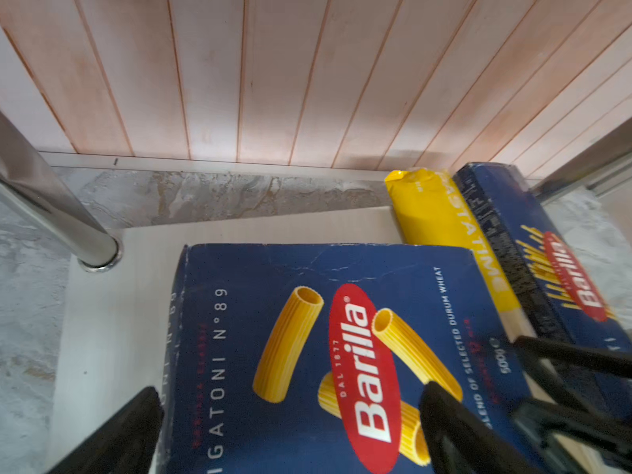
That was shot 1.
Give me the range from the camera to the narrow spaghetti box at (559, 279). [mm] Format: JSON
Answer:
{"estimate_mm": 267}
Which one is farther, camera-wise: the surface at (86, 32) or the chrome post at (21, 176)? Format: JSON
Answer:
{"estimate": "surface at (86, 32)"}
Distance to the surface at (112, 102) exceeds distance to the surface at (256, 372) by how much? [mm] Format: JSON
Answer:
{"estimate_mm": 145}
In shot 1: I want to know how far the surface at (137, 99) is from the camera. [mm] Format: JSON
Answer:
{"estimate_mm": 280}
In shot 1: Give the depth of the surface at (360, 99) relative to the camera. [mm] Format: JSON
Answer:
{"estimate_mm": 341}
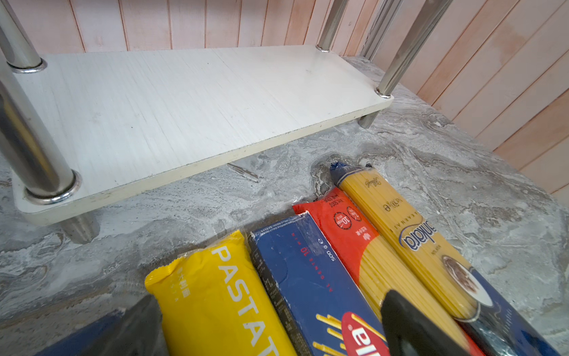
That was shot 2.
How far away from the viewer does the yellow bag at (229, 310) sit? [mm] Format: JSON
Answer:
{"estimate_mm": 171}
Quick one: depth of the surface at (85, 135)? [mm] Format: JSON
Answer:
{"estimate_mm": 182}
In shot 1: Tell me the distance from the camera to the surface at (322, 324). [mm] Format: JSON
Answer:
{"estimate_mm": 152}
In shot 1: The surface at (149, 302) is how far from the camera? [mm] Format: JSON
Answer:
{"estimate_mm": 190}
